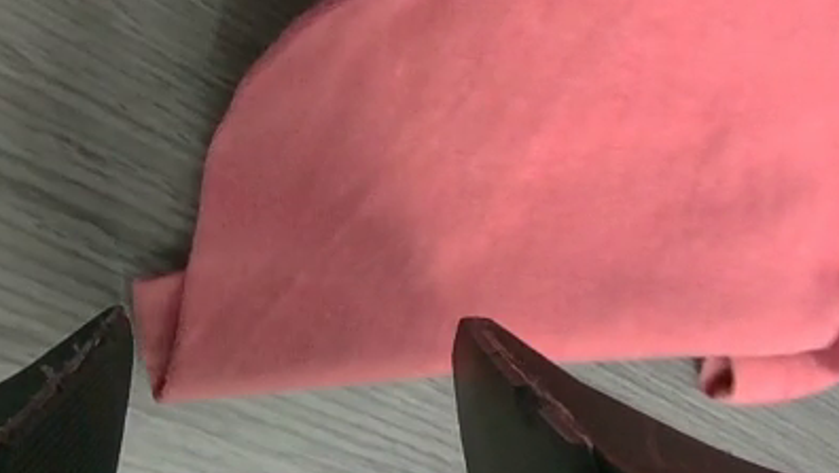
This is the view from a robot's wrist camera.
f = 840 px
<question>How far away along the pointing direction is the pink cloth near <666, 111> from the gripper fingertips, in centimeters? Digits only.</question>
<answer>5.1</answer>
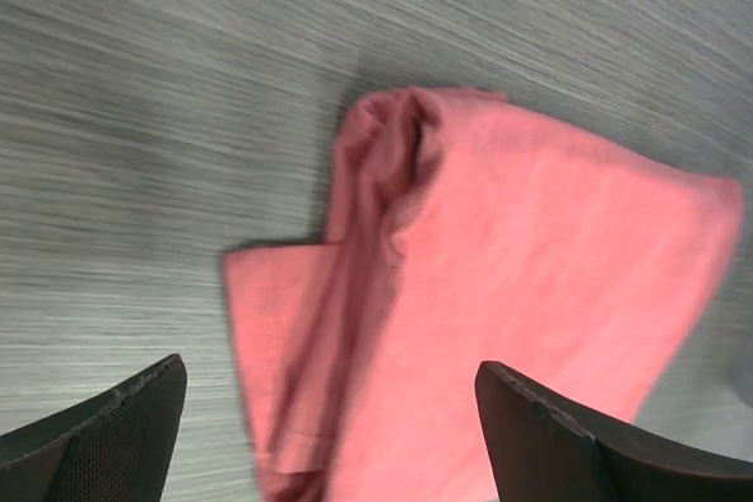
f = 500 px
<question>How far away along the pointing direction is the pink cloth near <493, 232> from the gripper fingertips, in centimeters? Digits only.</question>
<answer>7.5</answer>
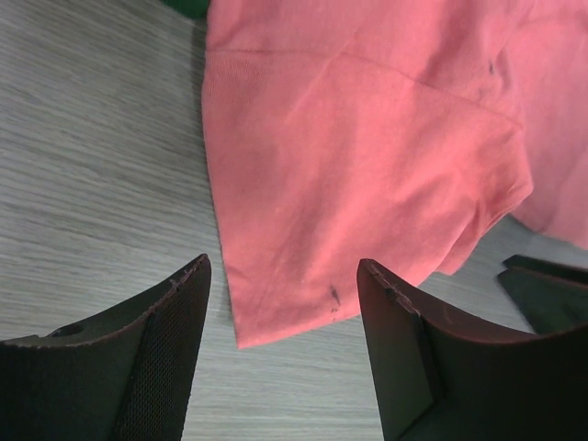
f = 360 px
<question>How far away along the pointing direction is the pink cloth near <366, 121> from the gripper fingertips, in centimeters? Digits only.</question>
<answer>8.1</answer>
